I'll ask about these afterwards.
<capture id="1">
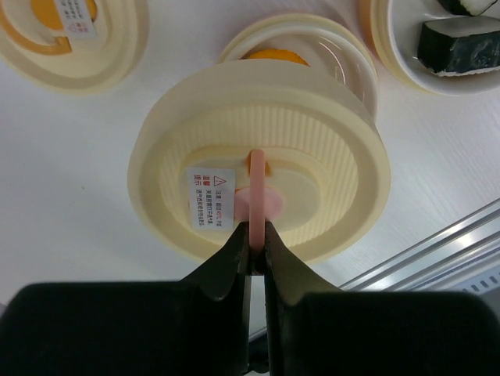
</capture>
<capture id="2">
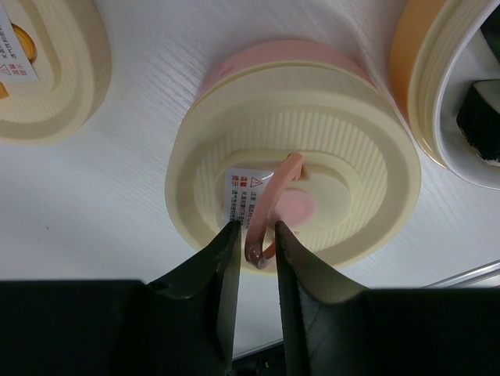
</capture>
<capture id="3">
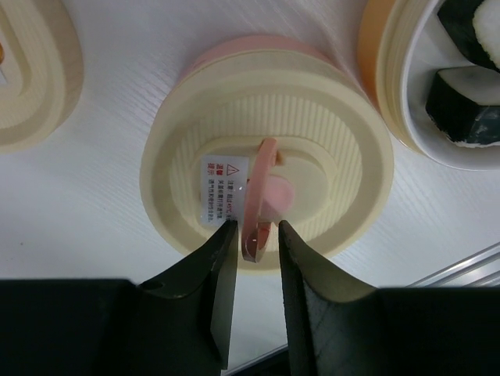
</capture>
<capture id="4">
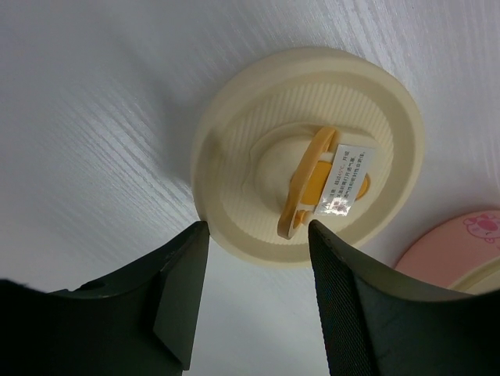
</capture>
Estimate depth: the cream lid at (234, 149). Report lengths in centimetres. About 13.5 cm.
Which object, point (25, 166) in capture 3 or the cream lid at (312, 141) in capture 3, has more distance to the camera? Point (25, 166) in capture 3.
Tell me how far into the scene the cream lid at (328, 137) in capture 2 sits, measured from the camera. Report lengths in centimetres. About 12.1 cm.
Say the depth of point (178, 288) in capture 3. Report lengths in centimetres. About 6.9 cm.
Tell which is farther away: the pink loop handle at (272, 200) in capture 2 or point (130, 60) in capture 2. Point (130, 60) in capture 2.
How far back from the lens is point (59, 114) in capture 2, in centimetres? About 17.3 cm.
